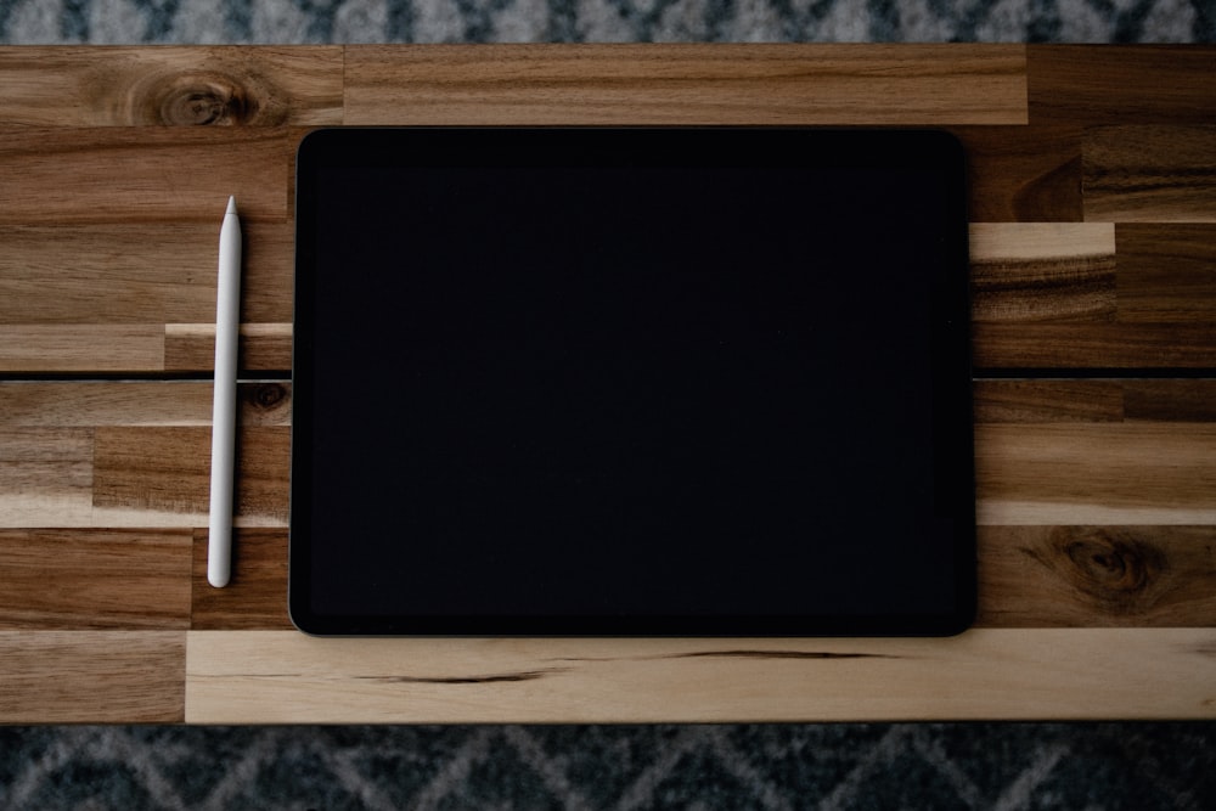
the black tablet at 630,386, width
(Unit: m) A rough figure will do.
0.28 m
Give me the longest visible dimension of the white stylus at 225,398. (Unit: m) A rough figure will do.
0.16 m
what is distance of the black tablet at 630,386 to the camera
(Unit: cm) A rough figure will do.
47 cm
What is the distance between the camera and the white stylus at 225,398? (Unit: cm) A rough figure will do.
46 cm
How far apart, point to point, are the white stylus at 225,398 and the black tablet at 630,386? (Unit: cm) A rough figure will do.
17 cm
